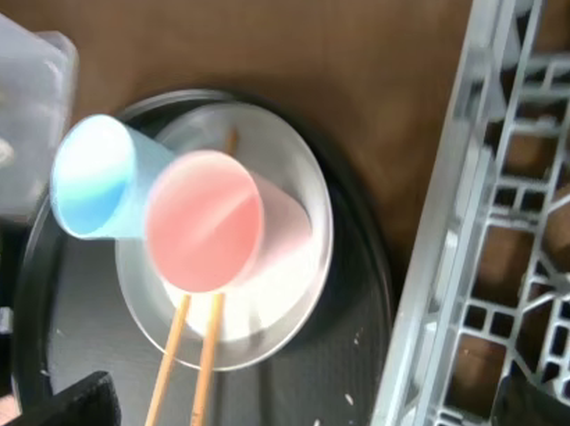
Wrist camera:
Question: If one sentence says the blue cup located at 110,164 is not left of centre and another says the blue cup located at 110,164 is not right of centre, which sentence is correct, the second or the first?
Answer: The second.

Question: Sweeping the pink cup located at 227,224 away from the blue cup located at 110,164 means moving it which way in the image, right or left?
Answer: Right.

